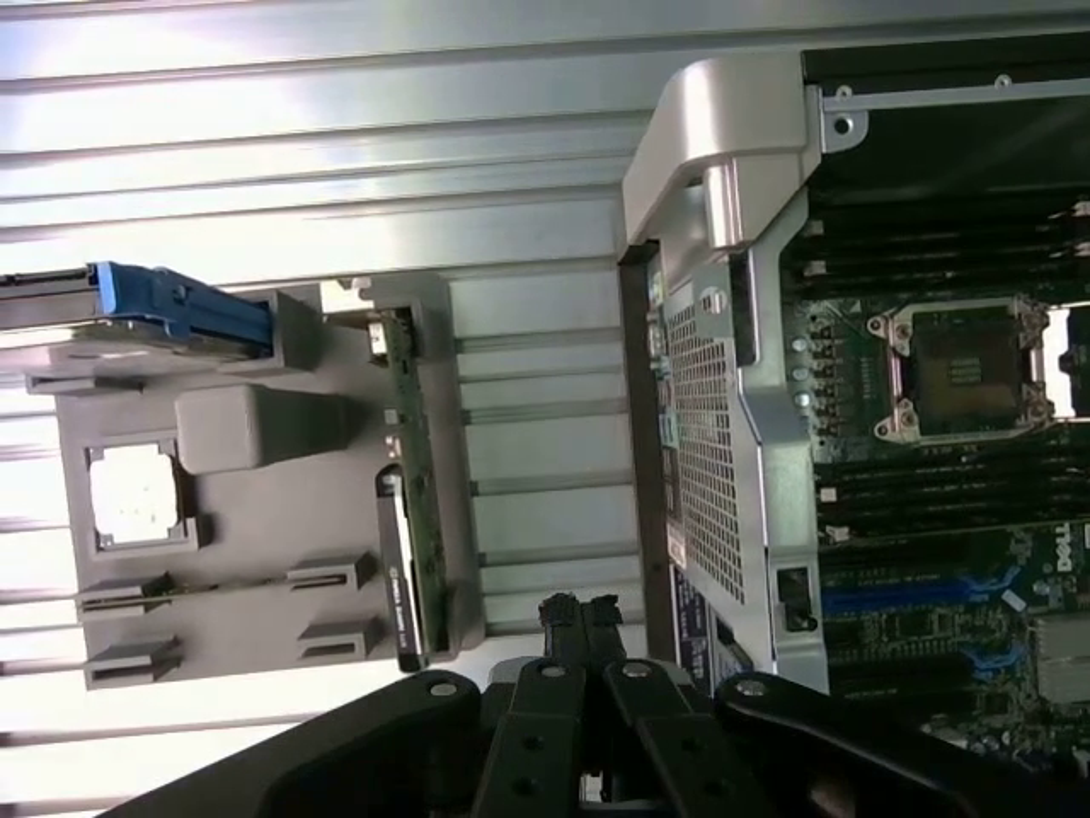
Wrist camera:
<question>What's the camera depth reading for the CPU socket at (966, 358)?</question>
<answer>35.4 centimetres</answer>
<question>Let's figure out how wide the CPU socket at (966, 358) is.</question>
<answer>8.2 centimetres</answer>
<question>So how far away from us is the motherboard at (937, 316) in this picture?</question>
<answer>35.4 centimetres</answer>
